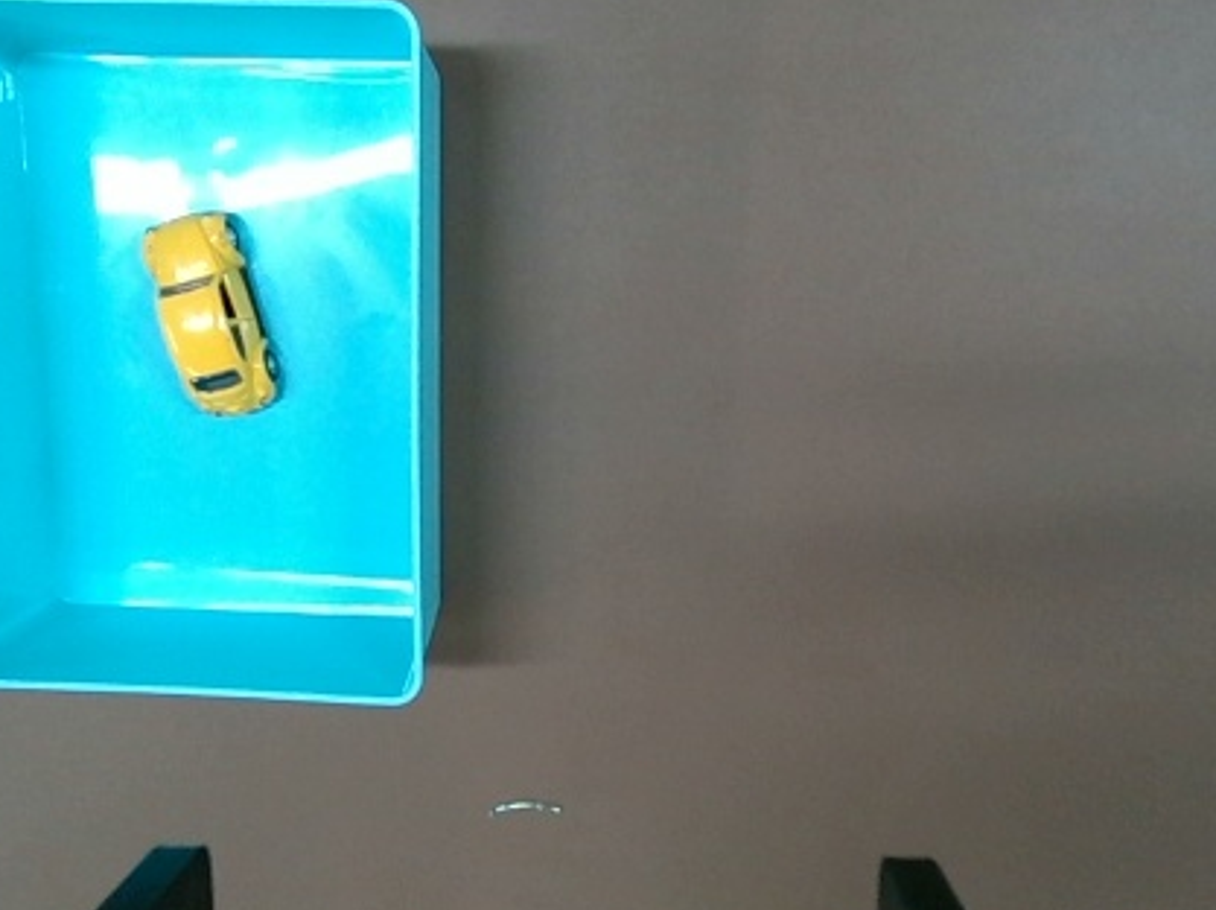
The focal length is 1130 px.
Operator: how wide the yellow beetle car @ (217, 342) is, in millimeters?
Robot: around 48 millimeters
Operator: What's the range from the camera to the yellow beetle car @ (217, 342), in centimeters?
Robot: around 58.1 centimeters
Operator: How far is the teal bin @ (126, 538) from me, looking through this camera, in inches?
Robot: around 25.1 inches
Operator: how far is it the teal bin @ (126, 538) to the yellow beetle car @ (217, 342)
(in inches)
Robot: around 5.4 inches
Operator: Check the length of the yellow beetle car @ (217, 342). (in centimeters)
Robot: around 10.2 centimeters
